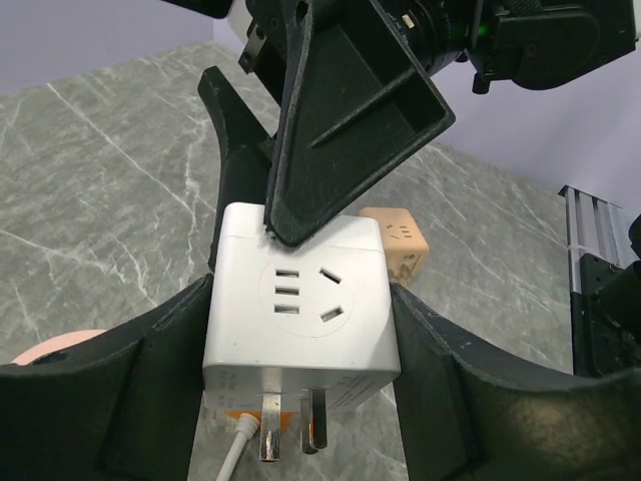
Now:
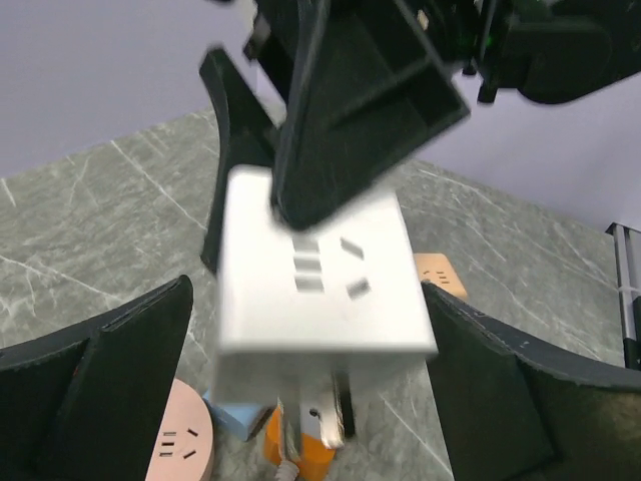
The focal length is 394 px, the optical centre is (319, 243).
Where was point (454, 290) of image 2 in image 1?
[416, 244]
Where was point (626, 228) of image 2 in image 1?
[576, 191]
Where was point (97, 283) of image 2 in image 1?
[35, 236]
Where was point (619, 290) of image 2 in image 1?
[568, 248]
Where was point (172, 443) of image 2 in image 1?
hidden
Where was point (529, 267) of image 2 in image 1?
[487, 225]
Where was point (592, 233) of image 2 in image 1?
[546, 195]
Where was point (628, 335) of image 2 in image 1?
[574, 289]
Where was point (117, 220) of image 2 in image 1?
[57, 170]
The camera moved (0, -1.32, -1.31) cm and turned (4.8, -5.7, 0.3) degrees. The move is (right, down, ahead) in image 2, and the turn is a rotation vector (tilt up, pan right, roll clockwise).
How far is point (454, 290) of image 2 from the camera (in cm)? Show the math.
Same point in image 1: (416, 244)
Lens distortion: small
Corrected for the turn = (416, 244) rotated by (-4.8, 5.7, -0.3) degrees = (459, 277)
Disparity in y = 277 - 290 = -13 px
Pixels from centre = 277 - 243 = 34 px
Depth = (focal length · move down - pixels from centre · move ahead) / disparity = (394 · (-1.32) - 34 · (-1.31)) / (-13) = (-520.08 - (-44.54)) / (-13) = -475.54 / (-13) = 36.6 cm
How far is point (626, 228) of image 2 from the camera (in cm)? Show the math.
Same point in image 1: (576, 191)
Lens distortion: small
Corrected for the turn = (576, 191) rotated by (-4.8, 5.7, -0.3) degrees = (633, 220)
Disparity in y = 220 - 228 = -8 px, too small to triangulate
Depth ≈ 61.7 cm
